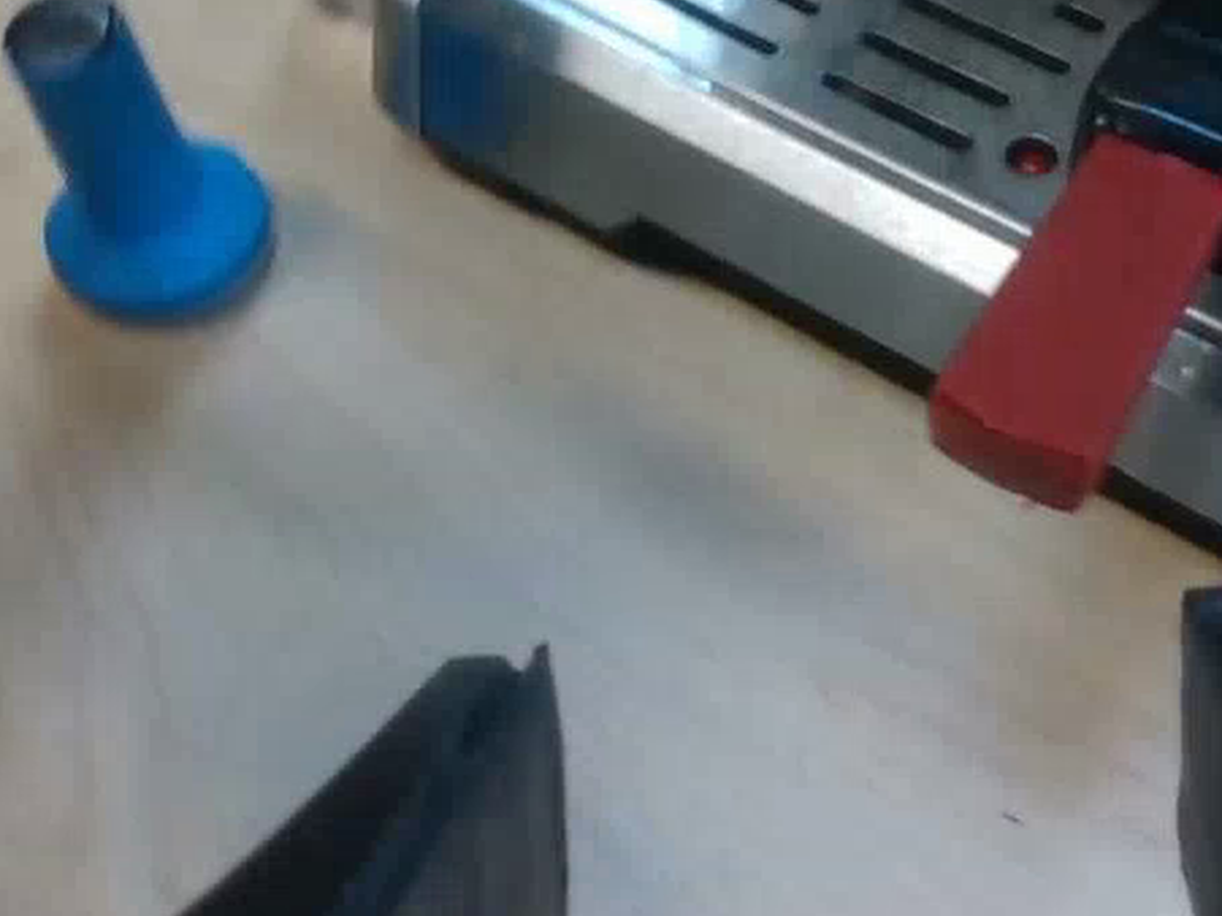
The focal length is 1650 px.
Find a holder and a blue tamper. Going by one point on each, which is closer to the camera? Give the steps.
Holder: pixel (1217, 98), depth ≈ 21.0 cm
Blue tamper: pixel (139, 180), depth ≈ 36.8 cm
Depths: 21.0 < 36.8
Closer to the camera: holder
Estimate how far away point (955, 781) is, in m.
0.32
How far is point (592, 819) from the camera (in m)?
0.32
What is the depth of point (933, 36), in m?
0.36
